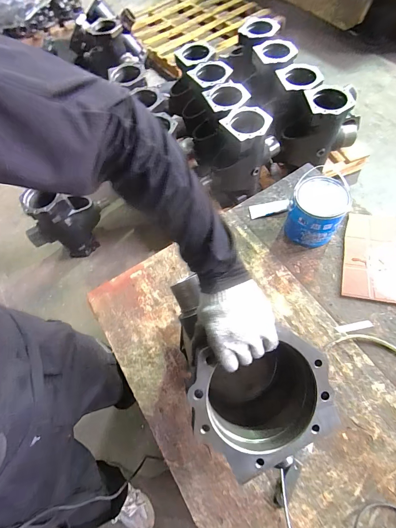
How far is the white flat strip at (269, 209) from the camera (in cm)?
96.9
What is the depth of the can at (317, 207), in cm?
84.4
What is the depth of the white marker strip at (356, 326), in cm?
78.0
